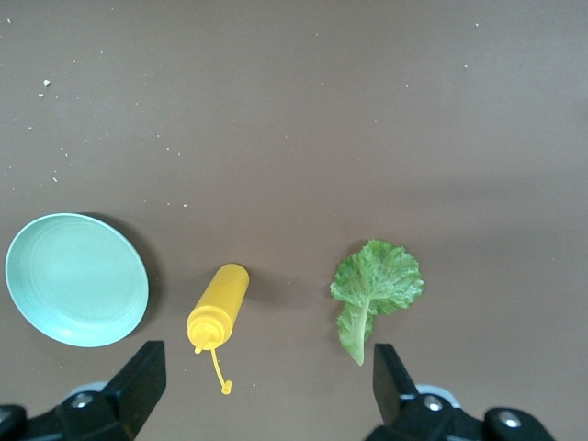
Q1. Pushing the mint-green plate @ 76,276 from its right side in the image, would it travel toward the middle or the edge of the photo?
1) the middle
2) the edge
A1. 2) the edge

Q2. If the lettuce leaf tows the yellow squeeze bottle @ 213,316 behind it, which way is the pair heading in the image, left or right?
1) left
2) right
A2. 2) right

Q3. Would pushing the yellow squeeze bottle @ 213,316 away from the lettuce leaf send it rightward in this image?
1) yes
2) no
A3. 2) no

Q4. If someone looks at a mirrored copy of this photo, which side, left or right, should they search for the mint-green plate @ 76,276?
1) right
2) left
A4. 1) right

